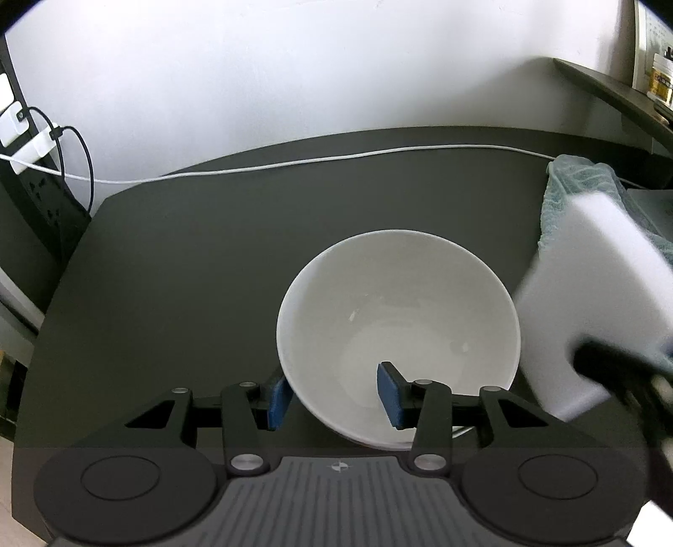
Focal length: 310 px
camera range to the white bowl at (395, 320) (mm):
199
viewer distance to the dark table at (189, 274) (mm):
299
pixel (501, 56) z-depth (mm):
353
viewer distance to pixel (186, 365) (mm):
234
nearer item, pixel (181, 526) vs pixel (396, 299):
pixel (181, 526)
